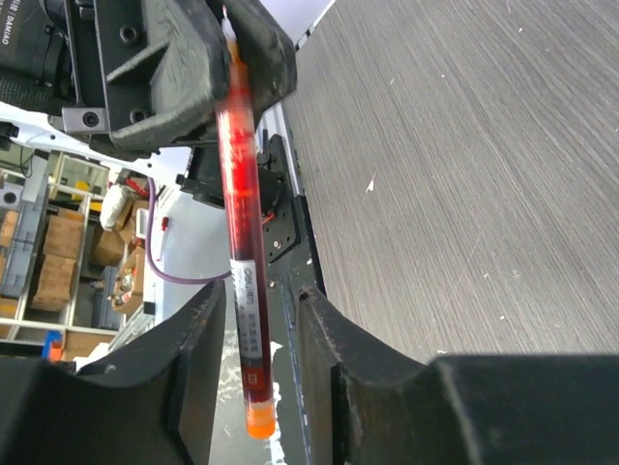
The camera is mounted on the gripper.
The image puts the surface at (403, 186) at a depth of forty-three centimetres.
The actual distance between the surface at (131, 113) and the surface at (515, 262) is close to twenty-nine centimetres.
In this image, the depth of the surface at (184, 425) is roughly seven centimetres.
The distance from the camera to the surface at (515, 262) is thirty-three centimetres.
